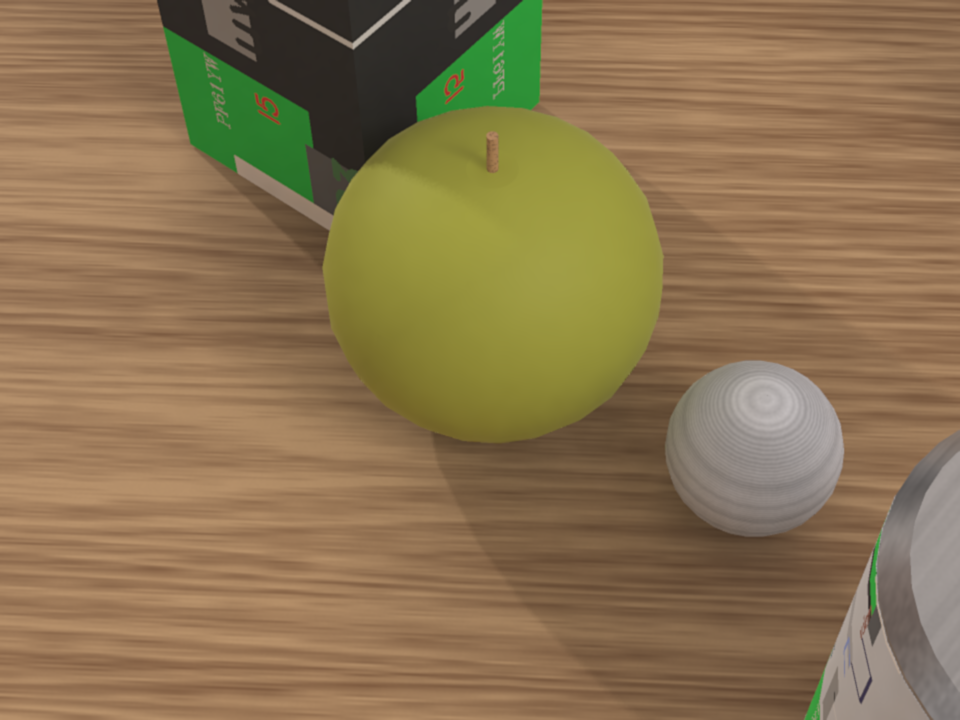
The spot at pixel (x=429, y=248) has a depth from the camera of 327 mm.
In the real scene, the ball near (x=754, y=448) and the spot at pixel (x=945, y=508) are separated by 94 mm, point to point.
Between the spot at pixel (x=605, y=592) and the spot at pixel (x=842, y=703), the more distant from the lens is the spot at pixel (x=605, y=592).
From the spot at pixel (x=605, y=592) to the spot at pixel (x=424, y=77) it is 133 mm.
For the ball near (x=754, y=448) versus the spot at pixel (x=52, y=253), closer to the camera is the ball near (x=754, y=448).
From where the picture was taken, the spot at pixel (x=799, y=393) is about 339 mm away.
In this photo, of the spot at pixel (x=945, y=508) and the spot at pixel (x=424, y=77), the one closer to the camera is the spot at pixel (x=945, y=508).
